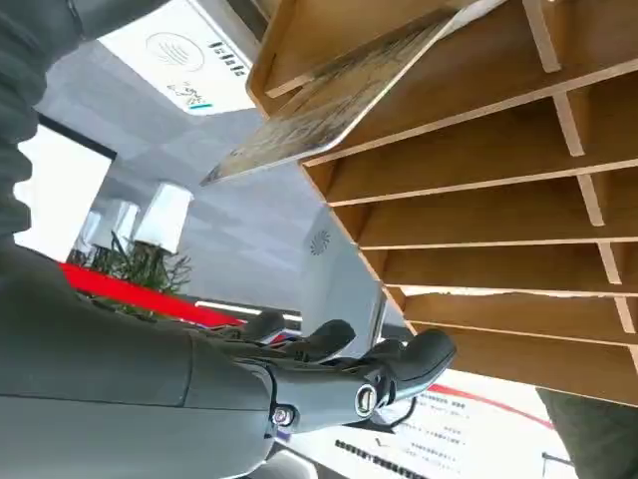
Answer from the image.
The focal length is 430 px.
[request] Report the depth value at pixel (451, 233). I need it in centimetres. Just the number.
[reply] 16.4
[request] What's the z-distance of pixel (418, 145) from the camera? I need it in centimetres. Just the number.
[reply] 16.0
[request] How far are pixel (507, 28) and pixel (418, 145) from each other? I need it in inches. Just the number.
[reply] 2.0
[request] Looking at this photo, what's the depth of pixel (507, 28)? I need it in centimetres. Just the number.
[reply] 12.0
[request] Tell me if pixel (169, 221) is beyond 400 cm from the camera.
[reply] nope
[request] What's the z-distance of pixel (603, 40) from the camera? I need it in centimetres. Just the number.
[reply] 9.7
